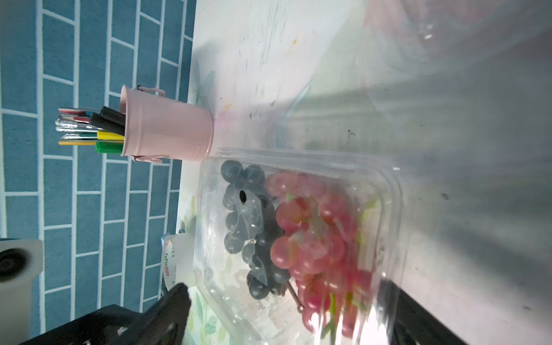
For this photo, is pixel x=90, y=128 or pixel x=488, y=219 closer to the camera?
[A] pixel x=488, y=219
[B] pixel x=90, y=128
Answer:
[A] pixel x=488, y=219
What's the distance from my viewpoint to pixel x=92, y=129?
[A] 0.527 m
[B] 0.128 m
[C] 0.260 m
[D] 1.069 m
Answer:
[C] 0.260 m
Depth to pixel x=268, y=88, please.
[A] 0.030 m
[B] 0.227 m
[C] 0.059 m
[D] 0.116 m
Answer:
[B] 0.227 m
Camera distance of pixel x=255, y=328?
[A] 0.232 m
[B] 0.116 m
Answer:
[A] 0.232 m
